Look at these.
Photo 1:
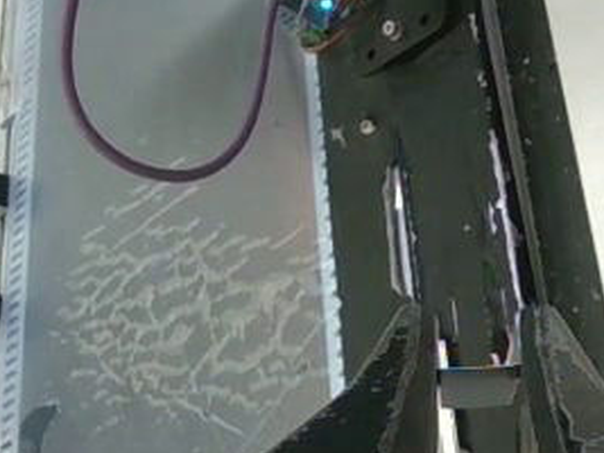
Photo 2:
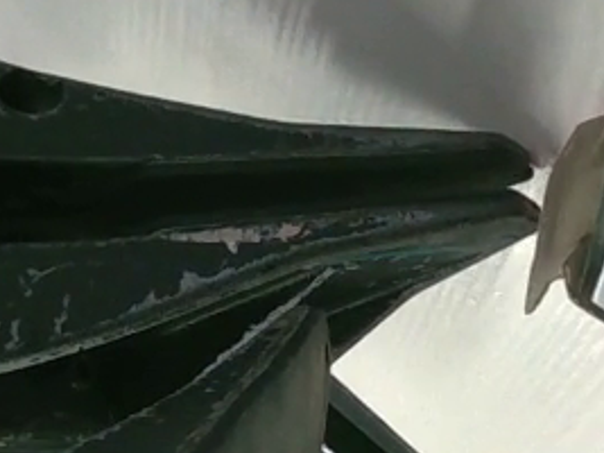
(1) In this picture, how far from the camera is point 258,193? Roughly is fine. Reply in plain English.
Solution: It's about 0.16 m away.
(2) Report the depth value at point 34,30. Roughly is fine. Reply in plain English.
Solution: Its depth is about 0.29 m.
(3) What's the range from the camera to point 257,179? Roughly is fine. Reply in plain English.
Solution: Maybe 0.16 m.
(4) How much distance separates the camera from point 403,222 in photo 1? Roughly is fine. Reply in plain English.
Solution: Maybe 0.49 m.
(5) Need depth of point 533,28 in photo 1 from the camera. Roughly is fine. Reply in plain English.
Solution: Maybe 0.46 m.
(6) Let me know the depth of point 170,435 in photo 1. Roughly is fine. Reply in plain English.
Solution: It's roughly 0.61 m from the lens.
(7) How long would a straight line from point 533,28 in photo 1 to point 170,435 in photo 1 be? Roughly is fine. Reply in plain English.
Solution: 0.32 m or so.
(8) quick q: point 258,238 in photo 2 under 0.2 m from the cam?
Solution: Yep
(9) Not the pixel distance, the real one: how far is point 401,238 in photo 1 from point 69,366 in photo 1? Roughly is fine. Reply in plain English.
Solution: Best guess: 0.33 m.
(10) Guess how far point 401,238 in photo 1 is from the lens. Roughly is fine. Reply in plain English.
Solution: About 0.49 m from the camera.
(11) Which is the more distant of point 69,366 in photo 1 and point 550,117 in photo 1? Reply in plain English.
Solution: That's point 69,366 in photo 1.
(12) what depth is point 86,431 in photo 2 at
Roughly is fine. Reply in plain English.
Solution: Looks like 0.17 m.
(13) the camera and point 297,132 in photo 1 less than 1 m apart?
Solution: Yep
